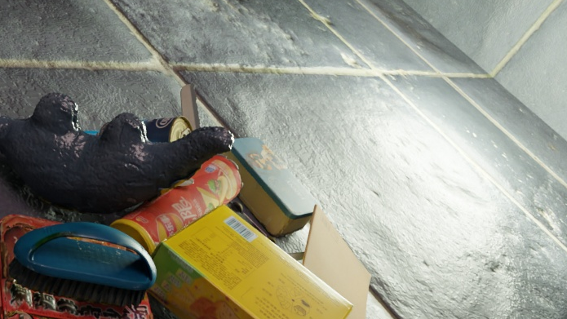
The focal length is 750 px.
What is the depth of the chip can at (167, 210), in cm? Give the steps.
Edges: (128, 235), (237, 165)
Physical size across the view ~ 16.5 cm
Size in pixels = sqrt((237 - 128)**2 + (235 - 165)**2) = 130 px
Distance = focal length * physical size / size in pixels = 750 * 16.5 / 130 = 95.2 cm
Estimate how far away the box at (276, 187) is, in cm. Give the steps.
Edges: (233, 143), (307, 222)
Physical size across the view ~ 16.9 cm
Size in pixels = sqrt((307 - 233)**2 + (222 - 143)**2) = 108 px
Distance = focal length * physical size / size in pixels = 750 * 16.9 / 108 = 117.4 cm
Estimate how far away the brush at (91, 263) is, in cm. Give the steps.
Edges: (13, 248), (156, 276)
Physical size across the view ~ 13.8 cm
Size in pixels = sqrt((156 - 13)**2 + (276 - 248)**2) = 146 px
Distance = focal length * physical size / size in pixels = 750 * 13.8 / 146 = 70.9 cm
